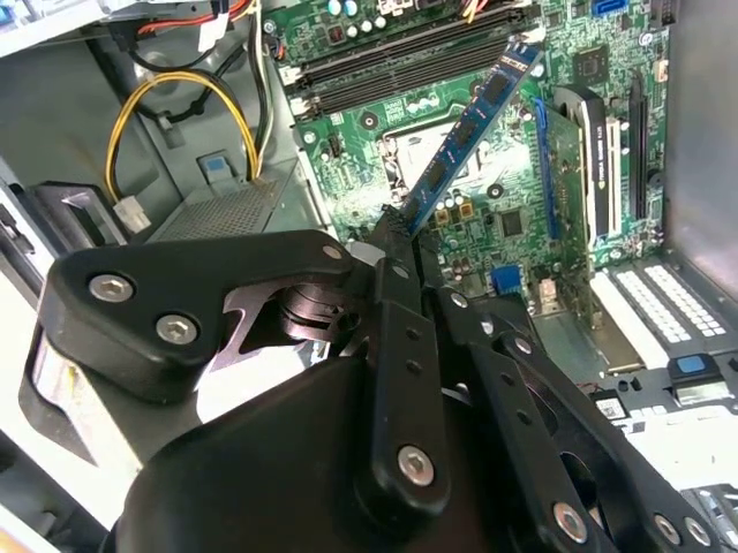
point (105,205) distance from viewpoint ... 0.201 metres
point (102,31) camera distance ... 0.272 metres
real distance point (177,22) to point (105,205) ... 0.119 metres
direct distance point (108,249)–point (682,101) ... 0.341 metres
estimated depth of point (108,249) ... 0.079 metres
